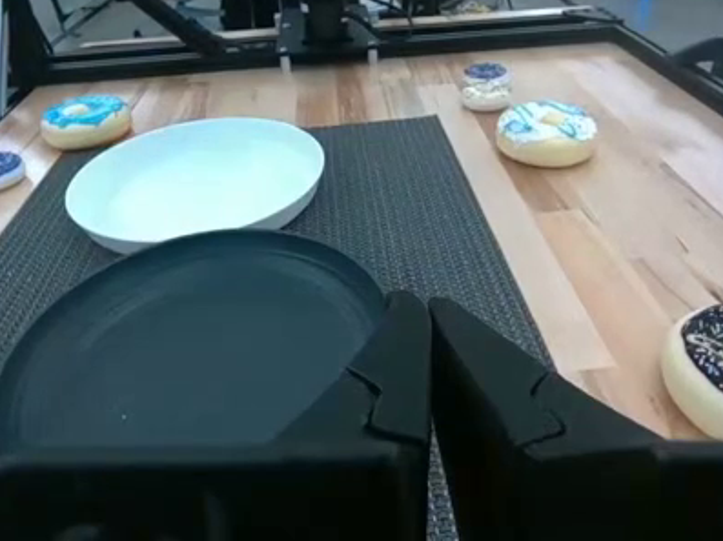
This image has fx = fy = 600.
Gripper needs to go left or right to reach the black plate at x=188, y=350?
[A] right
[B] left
B

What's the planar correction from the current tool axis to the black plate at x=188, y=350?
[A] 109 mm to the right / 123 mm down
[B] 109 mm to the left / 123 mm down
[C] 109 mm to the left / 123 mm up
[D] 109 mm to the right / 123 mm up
B

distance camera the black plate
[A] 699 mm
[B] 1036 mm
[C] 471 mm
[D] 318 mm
D

